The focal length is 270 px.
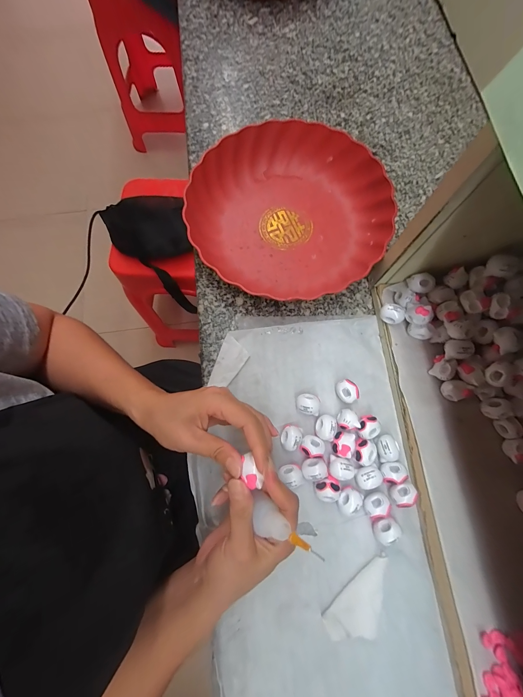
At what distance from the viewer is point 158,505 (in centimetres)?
26.2

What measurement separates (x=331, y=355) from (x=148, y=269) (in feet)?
1.709

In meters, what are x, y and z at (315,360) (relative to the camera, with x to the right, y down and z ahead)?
(0.063, 0.015, 0.313)

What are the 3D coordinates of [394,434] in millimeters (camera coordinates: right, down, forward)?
(145, 94, 291)

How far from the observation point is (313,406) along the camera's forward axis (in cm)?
28.1

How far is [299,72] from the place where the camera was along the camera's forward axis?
1.424 ft

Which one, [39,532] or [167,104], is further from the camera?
[167,104]

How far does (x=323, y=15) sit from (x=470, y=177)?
1.842 feet

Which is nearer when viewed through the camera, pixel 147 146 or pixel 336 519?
pixel 336 519

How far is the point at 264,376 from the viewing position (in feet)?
1.014

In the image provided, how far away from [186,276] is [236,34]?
1.429ft

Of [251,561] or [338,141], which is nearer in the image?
[251,561]

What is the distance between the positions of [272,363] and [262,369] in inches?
0.54

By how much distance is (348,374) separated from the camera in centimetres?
30.6

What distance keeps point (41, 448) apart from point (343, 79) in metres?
0.627

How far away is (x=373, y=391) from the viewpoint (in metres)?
0.303

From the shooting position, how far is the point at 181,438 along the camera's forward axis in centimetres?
21.4

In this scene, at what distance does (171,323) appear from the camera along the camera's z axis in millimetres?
1095

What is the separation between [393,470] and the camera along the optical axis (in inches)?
10.60

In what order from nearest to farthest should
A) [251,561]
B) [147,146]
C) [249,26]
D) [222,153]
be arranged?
[251,561], [222,153], [249,26], [147,146]

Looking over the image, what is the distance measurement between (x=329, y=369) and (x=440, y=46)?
59.2 cm

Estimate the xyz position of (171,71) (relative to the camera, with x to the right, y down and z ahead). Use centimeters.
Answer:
(-49.3, -151.5, 145.8)

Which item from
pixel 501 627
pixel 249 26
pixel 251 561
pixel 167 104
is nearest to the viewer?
pixel 251 561
